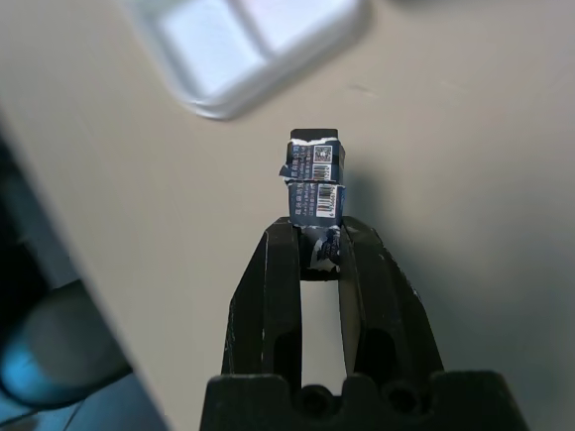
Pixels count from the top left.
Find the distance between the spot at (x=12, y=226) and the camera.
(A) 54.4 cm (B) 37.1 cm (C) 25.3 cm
(B)
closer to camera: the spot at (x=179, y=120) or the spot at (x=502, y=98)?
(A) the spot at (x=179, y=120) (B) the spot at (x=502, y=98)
(B)
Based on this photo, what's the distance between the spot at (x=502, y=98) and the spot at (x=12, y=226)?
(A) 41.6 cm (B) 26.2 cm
(A)
